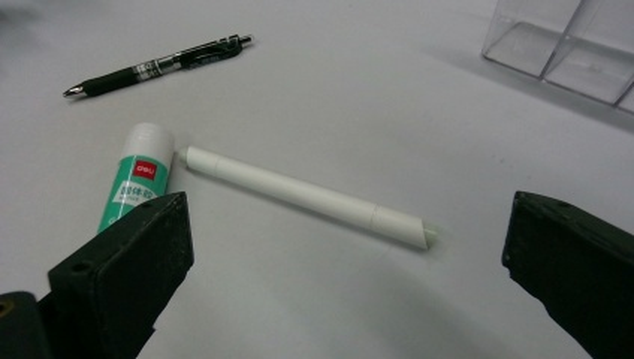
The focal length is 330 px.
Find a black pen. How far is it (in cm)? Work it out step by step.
Position in the image: (223, 48)
Endpoints: (65, 96), (251, 40)
Apparent size = sqrt((251 - 65)^2 + (96 - 40)^2) = 194 px
Actual size ≈ 14.6 cm
Depth = focal length * actual size / apparent size = 330 * 14.6 / 194 = 24.8 cm
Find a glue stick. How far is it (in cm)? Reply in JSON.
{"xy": [139, 183], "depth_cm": 16.1}
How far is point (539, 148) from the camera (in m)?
0.178
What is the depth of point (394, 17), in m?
0.271
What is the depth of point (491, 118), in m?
0.195
